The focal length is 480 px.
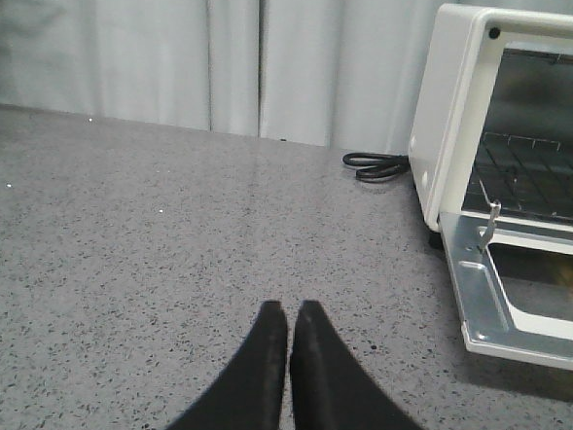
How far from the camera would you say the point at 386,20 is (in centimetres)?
60.9

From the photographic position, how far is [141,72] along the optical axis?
674 mm

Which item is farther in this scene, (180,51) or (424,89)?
(180,51)

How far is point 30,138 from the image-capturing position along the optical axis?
60.1cm

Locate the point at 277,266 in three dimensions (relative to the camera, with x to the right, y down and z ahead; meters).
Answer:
(-0.007, 0.041, 0.384)

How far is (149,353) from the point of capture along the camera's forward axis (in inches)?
11.28

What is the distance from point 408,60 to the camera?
2.028 ft

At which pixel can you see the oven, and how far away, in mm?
(458,113), 363 mm

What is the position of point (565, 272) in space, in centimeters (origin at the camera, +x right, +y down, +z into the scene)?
(23.6, 4.9, 40.8)

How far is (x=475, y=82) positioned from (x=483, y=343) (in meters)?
0.193

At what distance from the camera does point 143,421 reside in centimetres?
24.5

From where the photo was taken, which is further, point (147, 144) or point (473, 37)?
point (147, 144)

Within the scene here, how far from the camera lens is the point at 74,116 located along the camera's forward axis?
695 mm

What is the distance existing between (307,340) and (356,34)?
59.8 centimetres

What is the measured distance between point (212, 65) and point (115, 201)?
0.281 meters

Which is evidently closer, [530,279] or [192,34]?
[530,279]

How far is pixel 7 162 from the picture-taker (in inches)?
20.90

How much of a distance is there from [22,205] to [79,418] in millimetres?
266
